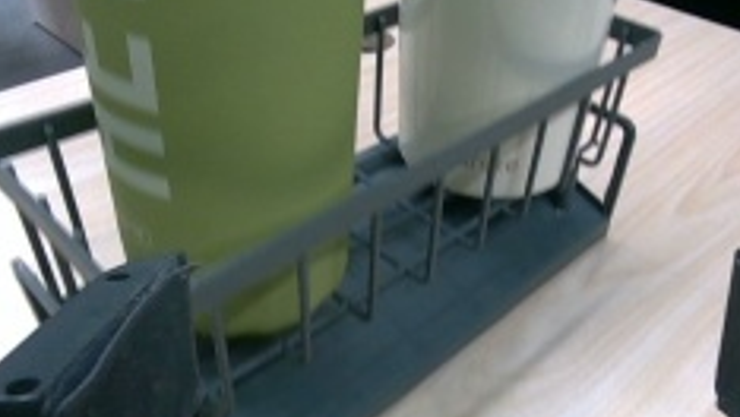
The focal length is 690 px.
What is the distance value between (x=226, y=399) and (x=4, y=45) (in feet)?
6.969

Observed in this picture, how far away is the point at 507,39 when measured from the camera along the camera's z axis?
231 millimetres

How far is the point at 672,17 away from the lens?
1.873 feet

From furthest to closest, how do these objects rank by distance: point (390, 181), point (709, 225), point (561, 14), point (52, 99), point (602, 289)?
point (52, 99) > point (709, 225) > point (602, 289) > point (561, 14) > point (390, 181)

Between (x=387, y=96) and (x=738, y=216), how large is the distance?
217mm

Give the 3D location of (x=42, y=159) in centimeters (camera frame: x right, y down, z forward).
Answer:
(-17.3, -2.6, 37.3)

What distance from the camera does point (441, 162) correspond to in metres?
0.198

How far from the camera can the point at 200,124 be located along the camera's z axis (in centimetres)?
16.1

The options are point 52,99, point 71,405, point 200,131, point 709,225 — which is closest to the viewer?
point 71,405

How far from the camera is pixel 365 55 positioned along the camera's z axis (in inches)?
19.22

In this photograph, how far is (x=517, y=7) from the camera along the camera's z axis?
0.225 metres

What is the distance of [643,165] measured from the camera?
1.258 feet

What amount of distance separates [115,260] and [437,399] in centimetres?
15.7

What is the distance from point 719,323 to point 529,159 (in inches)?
4.51

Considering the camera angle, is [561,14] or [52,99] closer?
[561,14]

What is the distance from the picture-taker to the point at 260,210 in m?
0.177

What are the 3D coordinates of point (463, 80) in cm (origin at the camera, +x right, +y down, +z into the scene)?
(3.3, -4.5, 24.3)

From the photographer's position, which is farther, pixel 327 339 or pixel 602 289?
pixel 602 289

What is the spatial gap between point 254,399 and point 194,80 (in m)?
0.115

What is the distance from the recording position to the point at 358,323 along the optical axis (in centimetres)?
25.3

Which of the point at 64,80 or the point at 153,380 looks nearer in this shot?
the point at 153,380

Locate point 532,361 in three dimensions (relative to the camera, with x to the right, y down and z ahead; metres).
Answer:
(0.065, 0.061, 0.267)

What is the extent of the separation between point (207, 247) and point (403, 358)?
9.7 cm
